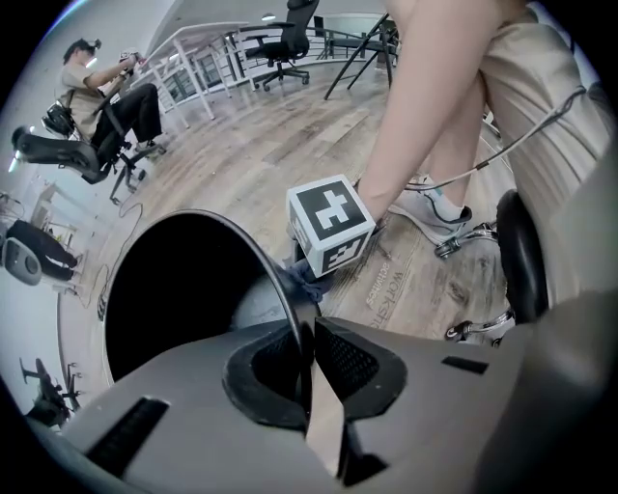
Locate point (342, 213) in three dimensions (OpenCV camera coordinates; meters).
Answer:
(0.030, -0.031, 0.132)

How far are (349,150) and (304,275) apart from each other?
1.610 ft

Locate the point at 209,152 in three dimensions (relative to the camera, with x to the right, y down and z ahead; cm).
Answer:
(-53.6, -49.7, 60.1)

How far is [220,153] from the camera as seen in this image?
1.885 ft

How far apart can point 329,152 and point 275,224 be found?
347mm

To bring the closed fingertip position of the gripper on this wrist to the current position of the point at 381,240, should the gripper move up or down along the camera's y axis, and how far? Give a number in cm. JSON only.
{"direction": "up", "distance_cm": 6.8}

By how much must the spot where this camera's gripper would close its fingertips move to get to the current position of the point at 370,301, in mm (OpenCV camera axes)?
(122, 66, 183)

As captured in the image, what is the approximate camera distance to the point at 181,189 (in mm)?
514

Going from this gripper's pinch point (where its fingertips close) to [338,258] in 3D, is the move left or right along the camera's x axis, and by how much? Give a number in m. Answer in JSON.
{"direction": "right", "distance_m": 0.022}

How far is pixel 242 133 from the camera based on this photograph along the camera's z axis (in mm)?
629

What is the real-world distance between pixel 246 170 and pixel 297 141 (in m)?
0.247

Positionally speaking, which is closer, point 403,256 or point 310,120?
point 403,256

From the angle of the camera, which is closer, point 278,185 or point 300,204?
point 300,204

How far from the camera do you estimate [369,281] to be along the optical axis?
0.310 m

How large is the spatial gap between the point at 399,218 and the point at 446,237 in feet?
0.445

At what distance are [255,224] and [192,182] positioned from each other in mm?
452

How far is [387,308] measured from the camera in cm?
28.4

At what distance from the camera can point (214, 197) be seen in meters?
0.458

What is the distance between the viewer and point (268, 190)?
0.437m

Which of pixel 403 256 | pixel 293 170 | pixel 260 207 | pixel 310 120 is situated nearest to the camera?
pixel 403 256

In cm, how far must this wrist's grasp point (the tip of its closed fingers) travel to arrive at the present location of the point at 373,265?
25.4

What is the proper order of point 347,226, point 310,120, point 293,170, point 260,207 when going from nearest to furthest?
1. point 347,226
2. point 260,207
3. point 293,170
4. point 310,120

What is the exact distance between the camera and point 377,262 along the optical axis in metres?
0.324

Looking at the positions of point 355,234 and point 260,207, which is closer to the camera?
point 355,234

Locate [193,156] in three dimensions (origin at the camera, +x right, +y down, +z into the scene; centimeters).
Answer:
(-66.3, -51.2, 61.8)

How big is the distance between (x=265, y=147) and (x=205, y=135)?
63.7 centimetres

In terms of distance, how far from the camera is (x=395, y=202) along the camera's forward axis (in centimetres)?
35.2
